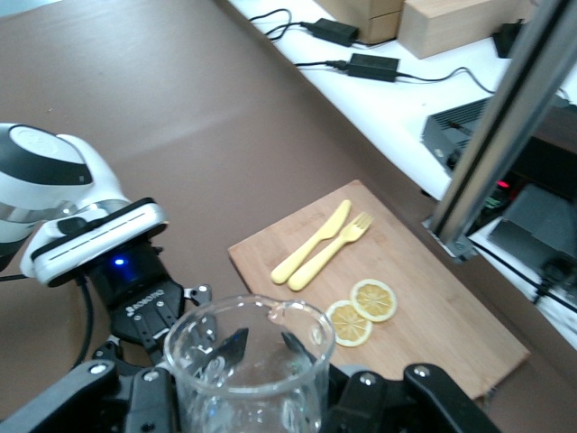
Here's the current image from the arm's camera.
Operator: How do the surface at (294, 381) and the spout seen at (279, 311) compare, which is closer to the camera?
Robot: surface at (294, 381)
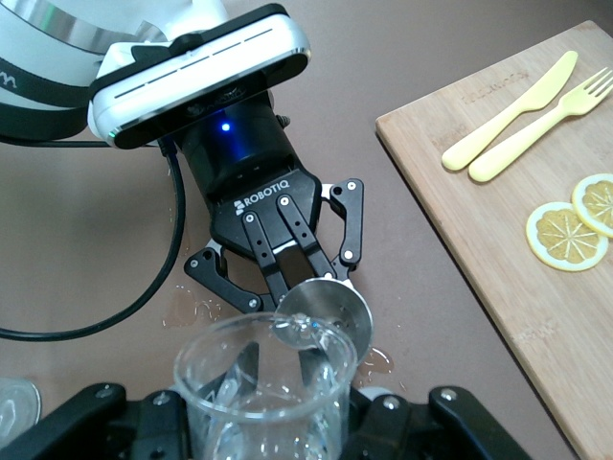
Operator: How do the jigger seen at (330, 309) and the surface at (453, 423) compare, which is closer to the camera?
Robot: surface at (453, 423)
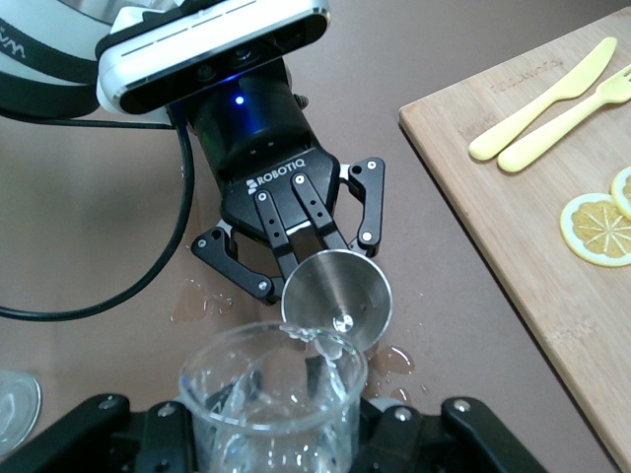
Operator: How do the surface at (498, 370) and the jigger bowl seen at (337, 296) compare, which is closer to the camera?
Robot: jigger bowl seen at (337, 296)
